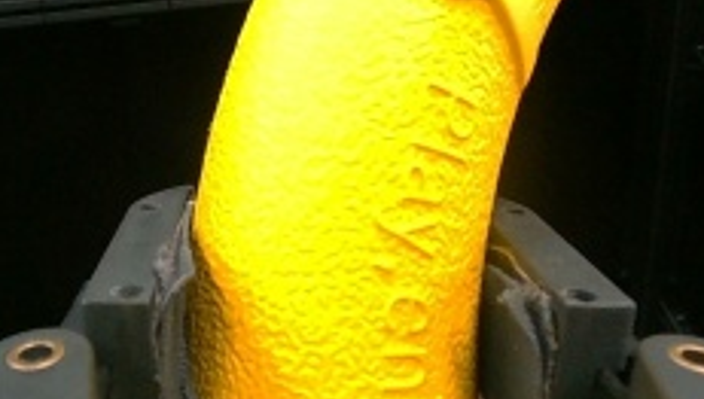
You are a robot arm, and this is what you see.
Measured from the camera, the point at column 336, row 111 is 76 mm away.
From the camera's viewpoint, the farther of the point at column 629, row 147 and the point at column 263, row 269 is the point at column 629, row 147.
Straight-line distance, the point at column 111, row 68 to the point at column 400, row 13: 1031 mm.
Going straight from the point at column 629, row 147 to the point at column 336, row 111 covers 1393 mm.
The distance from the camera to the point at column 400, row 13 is 75 mm.
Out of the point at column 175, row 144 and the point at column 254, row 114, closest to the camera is the point at column 254, row 114.
